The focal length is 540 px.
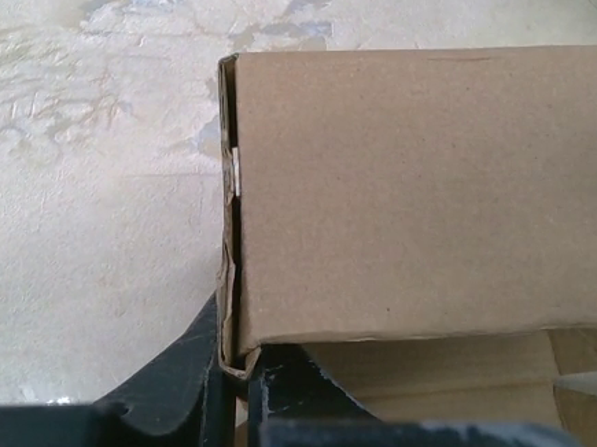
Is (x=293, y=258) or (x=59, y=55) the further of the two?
(x=59, y=55)

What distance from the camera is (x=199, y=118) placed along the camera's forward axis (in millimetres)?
214

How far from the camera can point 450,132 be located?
0.102 m

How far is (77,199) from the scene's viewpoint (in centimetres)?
19.1

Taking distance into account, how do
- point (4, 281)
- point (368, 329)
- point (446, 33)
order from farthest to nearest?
point (446, 33)
point (4, 281)
point (368, 329)

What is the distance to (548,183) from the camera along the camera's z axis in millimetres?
100

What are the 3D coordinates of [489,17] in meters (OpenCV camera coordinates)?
(0.094, -0.102, 0.265)

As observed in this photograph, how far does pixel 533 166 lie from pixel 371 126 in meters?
0.031

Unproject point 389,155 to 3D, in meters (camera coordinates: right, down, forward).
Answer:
(0.017, -0.012, 0.099)

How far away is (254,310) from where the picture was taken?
8.5cm

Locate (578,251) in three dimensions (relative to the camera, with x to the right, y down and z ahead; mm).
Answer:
(49, 5, 96)

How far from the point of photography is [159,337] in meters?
0.177

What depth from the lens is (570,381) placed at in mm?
196

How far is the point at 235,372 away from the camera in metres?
0.090

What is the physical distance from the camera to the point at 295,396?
0.265 ft

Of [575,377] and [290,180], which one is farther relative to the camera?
[575,377]

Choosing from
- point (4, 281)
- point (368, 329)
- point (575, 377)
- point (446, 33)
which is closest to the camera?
point (368, 329)

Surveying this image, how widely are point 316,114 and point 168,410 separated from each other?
5.8 centimetres

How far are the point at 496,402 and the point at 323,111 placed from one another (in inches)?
5.12

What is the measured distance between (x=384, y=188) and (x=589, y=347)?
13.8cm

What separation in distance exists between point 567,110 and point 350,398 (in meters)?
0.072

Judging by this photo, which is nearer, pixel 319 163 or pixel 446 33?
pixel 319 163
